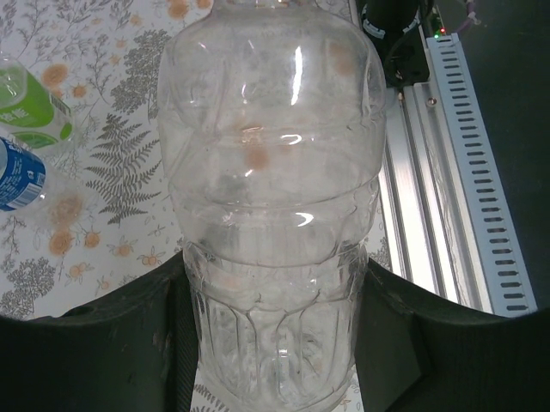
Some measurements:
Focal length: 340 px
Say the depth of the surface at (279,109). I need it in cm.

~8.3 centimetres

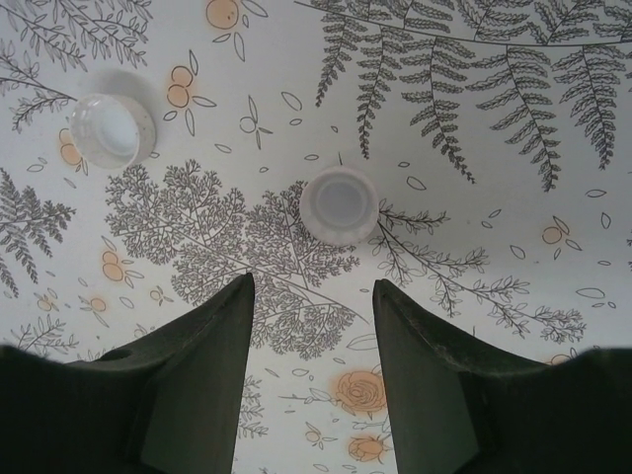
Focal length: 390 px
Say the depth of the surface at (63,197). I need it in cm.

~18.6 centimetres

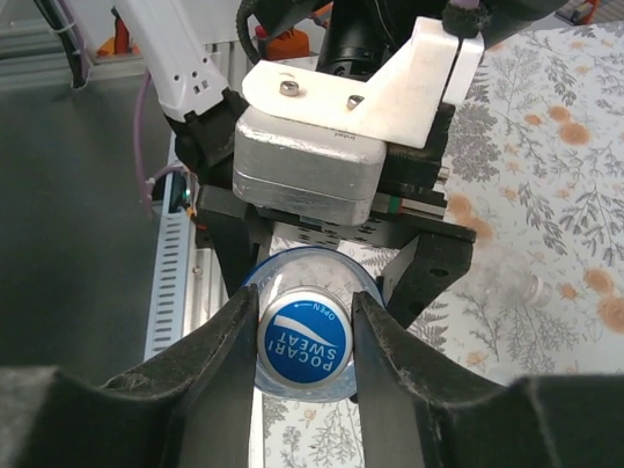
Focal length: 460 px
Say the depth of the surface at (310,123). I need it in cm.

~12.7 centimetres

